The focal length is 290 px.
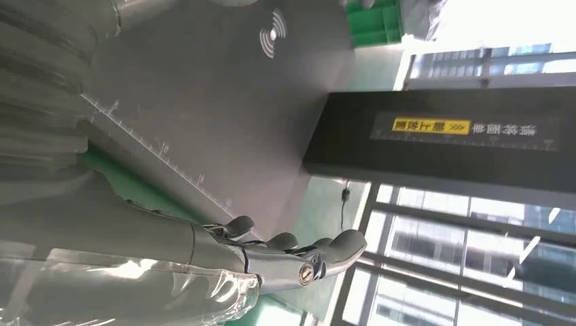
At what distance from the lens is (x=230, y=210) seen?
0.907ft
